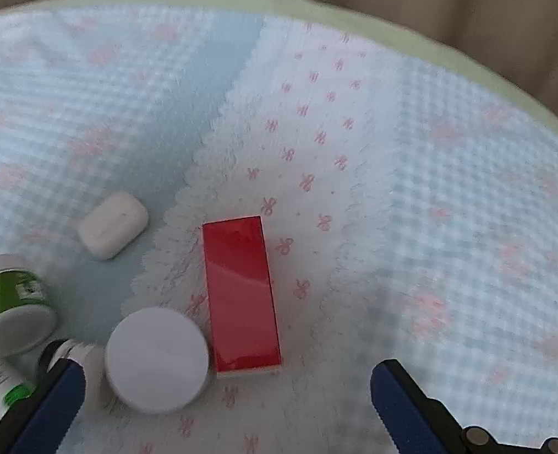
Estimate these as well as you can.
What's the distance to the spot at (x=376, y=211) from the camera position?
1: 19 centimeters
2: 28 centimeters
Answer: 2
Checking: how far is the spot at (x=39, y=341) from my camera right now?
1: 12 centimeters
2: 7 centimeters
3: 21 centimeters
Answer: 3
Quick check: how far is the spot at (x=39, y=341) from the spot at (x=141, y=57)?
1: 178 centimeters
2: 33 centimeters
3: 101 centimeters
4: 57 centimeters
Answer: 2
Does the camera see the spot at (x=141, y=57) from a shorter distance than the spot at (x=458, y=229)?
1: Yes
2: No
Answer: 2
How far is the spot at (x=376, y=211) away from the spot at (x=328, y=134)?
1: 5 centimeters
2: 9 centimeters
3: 3 centimeters
4: 16 centimeters
Answer: 2
Estimate depth: the spot at (x=261, y=262).
1: 10 centimeters
2: 21 centimeters
3: 46 centimeters
Answer: 2
Need to know the nearer one: the spot at (x=328, y=134) or the spot at (x=16, y=259).
1: the spot at (x=328, y=134)
2: the spot at (x=16, y=259)
Answer: 2
In the actual world, the spot at (x=458, y=229) is how far from the spot at (x=16, y=259)?
1: 20 centimeters
2: 11 centimeters
3: 37 centimeters
Answer: 3
